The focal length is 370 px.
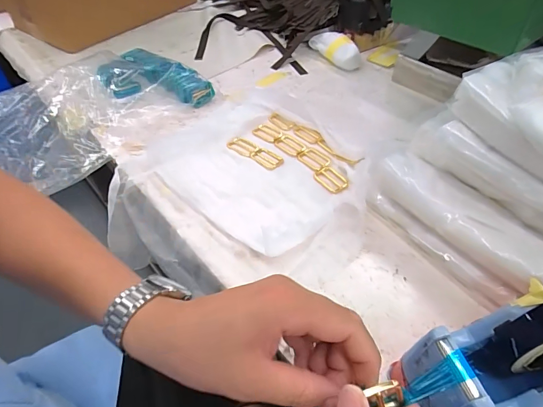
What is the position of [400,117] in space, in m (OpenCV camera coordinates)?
(0.205, -0.138, 0.584)

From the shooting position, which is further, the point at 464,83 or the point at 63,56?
the point at 63,56

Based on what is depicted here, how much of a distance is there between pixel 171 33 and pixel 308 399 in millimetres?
828

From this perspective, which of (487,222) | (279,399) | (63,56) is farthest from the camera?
(63,56)

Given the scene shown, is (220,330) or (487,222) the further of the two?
(487,222)

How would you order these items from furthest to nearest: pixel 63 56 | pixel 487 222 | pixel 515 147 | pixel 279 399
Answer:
pixel 63 56 → pixel 487 222 → pixel 515 147 → pixel 279 399

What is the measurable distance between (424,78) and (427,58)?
0.032 meters

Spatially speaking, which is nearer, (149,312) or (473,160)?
(149,312)

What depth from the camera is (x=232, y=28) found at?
2.738ft

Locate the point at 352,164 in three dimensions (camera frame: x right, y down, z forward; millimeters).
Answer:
(109, -53, 492)

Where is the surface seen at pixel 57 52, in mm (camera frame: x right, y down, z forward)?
(-461, -326, 788)

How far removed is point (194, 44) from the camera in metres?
0.794

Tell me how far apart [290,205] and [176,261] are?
155 millimetres

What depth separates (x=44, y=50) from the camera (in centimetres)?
80.0

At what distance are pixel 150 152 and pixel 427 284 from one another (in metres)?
0.402

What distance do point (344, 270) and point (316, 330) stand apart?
173 mm

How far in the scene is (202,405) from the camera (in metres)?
0.498

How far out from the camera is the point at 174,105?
0.609 meters

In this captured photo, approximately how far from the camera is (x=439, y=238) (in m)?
0.389

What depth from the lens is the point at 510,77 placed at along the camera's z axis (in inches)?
13.24

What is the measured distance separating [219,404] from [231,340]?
33.5 centimetres

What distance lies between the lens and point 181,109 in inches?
23.84

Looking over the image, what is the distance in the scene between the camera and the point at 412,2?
42.4cm
